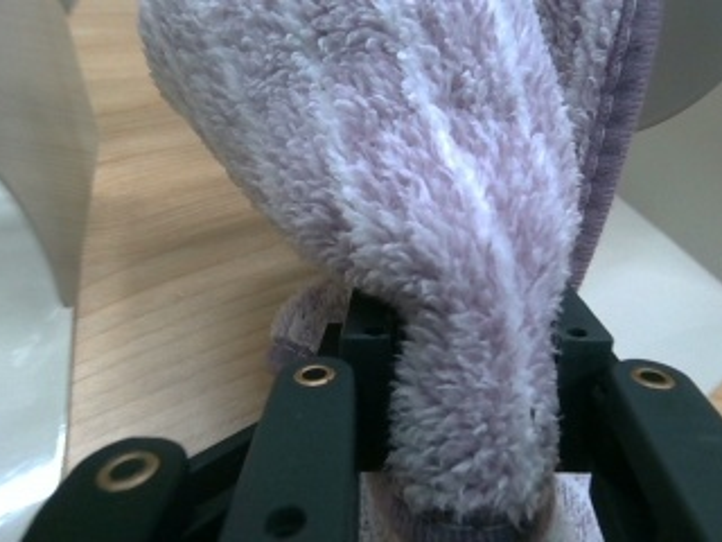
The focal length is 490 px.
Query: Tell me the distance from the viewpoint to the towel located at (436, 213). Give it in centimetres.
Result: 7.6 centimetres
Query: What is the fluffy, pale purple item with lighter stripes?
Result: It is a piece of plush fabric that looks like a towel or cloth.
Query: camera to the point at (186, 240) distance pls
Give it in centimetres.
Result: 17.2 centimetres
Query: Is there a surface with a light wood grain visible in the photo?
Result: Yes, a surface with a light wood grain is visible.
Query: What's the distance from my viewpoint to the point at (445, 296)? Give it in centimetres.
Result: 7.4 centimetres
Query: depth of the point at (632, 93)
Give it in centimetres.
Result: 8.4 centimetres
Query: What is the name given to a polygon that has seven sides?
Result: A heptagon
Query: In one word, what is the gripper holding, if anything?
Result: Cloth
